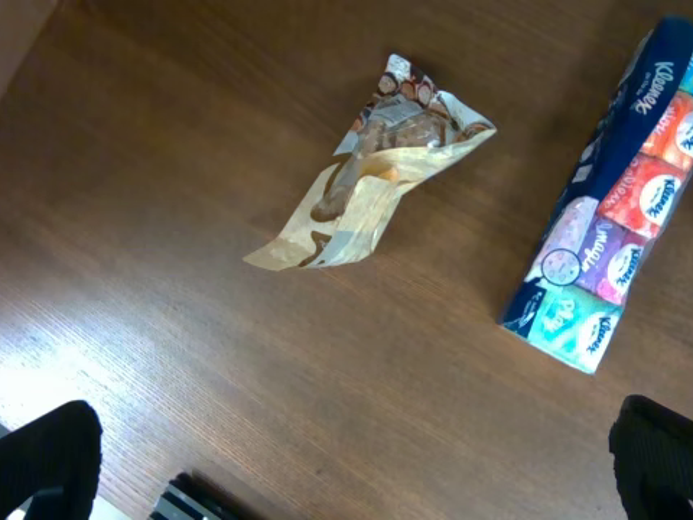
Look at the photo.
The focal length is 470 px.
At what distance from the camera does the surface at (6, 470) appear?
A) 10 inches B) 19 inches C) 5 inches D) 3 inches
D
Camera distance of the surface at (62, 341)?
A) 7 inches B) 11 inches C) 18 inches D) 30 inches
C
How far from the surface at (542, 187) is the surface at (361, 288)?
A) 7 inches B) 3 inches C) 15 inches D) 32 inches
A
